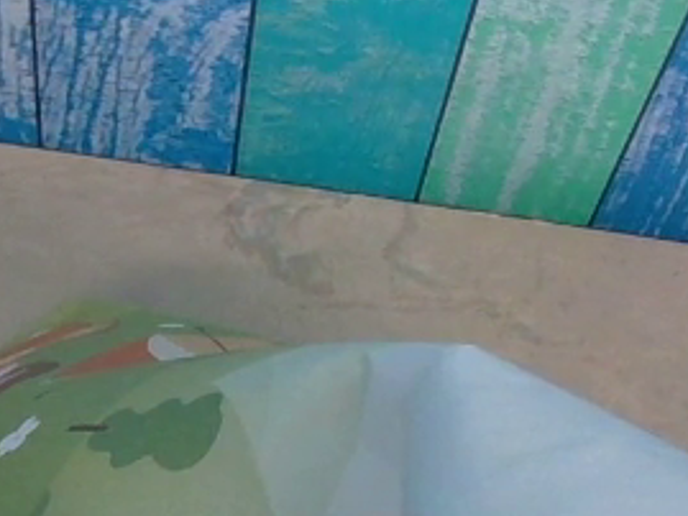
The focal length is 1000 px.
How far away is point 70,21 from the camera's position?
45.5 centimetres

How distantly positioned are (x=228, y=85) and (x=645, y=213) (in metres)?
0.23

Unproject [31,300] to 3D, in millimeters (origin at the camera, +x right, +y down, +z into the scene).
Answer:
(-129, 18, 423)

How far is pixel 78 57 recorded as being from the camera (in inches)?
18.43

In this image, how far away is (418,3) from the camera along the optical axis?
442mm

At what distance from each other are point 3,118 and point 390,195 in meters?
0.19

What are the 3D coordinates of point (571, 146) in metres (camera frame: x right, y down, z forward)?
(0.114, -0.055, 0.494)

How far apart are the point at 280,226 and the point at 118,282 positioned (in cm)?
8.1

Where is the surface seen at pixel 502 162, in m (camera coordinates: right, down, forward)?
(0.080, -0.048, 0.502)

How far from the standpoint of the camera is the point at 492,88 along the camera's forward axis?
1.550 ft

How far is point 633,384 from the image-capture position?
445 mm

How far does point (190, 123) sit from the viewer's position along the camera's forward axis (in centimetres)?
49.3

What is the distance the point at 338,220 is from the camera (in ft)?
1.58

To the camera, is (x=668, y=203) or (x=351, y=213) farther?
(x=668, y=203)

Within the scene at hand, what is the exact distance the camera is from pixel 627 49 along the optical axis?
0.45m

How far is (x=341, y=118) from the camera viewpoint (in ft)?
1.60

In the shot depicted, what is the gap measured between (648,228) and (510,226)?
0.09 meters

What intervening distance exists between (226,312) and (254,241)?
44 mm

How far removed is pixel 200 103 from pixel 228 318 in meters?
0.11
